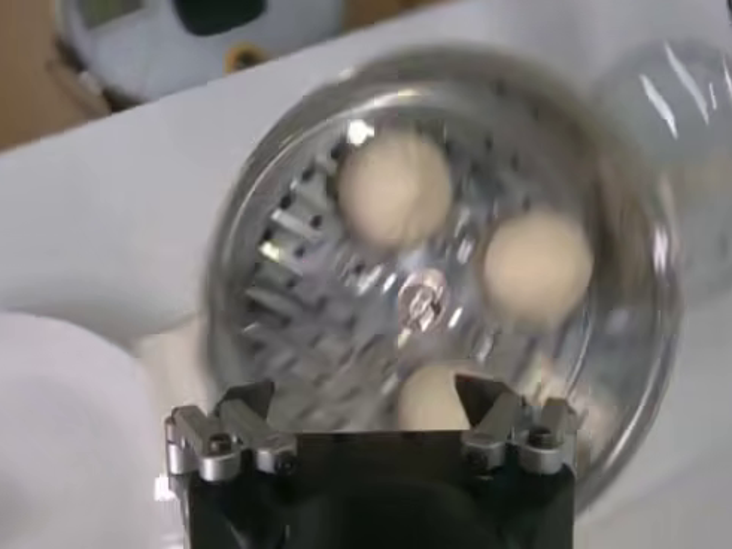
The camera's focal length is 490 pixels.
Give the depth of the point at x=184, y=281 relative to the camera.
A) 2.022 m B) 0.456 m C) 0.961 m D) 4.256 m
Answer: B) 0.456 m
distance from camera to the point at x=108, y=352?
A) 0.129 m B) 0.422 m C) 0.233 m
Answer: B) 0.422 m
Tell me which of the point at x=392, y=160 and the point at x=38, y=349 is more distant from the lens.
A) the point at x=392, y=160 B) the point at x=38, y=349
Answer: B) the point at x=38, y=349
What's the camera depth reading for the point at x=190, y=121?
A) 0.915 m B) 0.451 m
Answer: B) 0.451 m
Which sits in front relative to the camera, the point at x=708, y=76 or the point at x=413, y=403?
A) the point at x=708, y=76 B) the point at x=413, y=403
Answer: B) the point at x=413, y=403
